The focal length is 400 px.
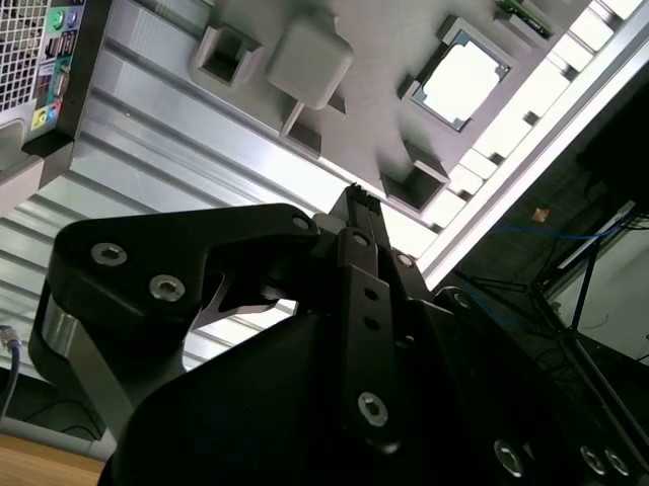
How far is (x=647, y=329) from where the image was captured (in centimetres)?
137.7

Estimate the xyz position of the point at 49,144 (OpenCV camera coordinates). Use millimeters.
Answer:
(-200, -70, 289)

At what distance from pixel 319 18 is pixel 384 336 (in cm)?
25.8

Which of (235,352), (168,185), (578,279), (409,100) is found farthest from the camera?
(578,279)

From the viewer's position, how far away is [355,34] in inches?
11.02

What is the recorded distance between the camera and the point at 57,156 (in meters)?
0.294

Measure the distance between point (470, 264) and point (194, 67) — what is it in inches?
51.35

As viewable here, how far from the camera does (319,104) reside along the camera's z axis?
171mm

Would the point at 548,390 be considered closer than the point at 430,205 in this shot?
Yes

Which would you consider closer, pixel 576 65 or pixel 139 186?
pixel 576 65

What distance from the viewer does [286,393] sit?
0.070 metres

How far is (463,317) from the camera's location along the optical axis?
0.111m

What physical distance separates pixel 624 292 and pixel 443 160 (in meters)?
1.317

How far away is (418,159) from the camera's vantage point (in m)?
0.293

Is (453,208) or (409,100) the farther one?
(453,208)

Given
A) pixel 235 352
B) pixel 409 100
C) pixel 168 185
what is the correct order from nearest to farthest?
pixel 235 352 → pixel 409 100 → pixel 168 185

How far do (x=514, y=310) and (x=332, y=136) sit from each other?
1242 mm

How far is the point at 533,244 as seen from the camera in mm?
1349

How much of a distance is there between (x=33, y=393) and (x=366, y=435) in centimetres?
170.0

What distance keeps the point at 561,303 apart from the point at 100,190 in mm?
1370

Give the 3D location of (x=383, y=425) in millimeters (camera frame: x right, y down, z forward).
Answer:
(10, 30, 65)

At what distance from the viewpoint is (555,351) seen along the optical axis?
60.93 inches

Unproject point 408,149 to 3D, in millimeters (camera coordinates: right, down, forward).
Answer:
(66, -71, 311)
